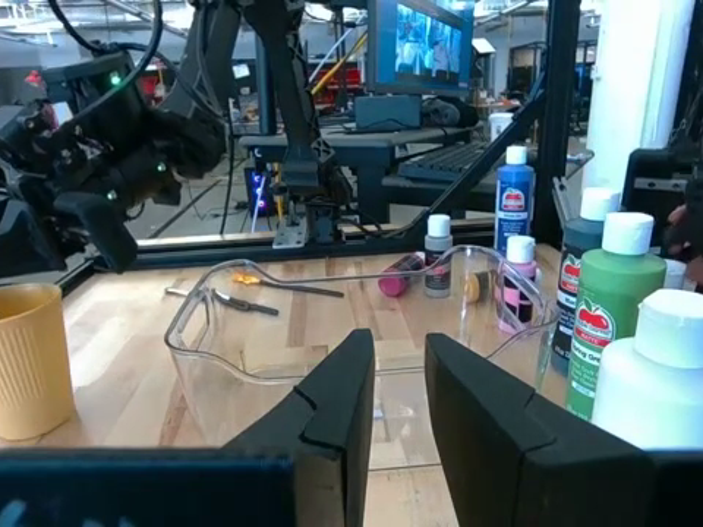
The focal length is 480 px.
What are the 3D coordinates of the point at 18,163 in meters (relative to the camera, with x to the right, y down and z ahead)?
(-0.212, -0.064, 0.301)

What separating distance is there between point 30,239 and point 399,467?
0.276 metres

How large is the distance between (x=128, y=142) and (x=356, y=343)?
313mm

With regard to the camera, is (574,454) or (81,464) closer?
(81,464)

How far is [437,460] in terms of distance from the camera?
274 mm

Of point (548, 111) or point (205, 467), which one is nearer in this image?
point (205, 467)

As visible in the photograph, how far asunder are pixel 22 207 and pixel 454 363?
0.317 m

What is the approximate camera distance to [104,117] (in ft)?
1.080

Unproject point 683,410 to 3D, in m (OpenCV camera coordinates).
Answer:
(0.125, 0.056, 0.175)

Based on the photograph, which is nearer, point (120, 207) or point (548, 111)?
point (120, 207)

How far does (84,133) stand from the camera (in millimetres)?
324

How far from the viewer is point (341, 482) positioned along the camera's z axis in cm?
5.7

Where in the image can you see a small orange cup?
(8, 359)

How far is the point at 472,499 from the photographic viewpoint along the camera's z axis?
75mm

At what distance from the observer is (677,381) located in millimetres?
179

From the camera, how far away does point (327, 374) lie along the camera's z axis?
0.267ft

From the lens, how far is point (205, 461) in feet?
0.114

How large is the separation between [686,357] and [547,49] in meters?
0.599
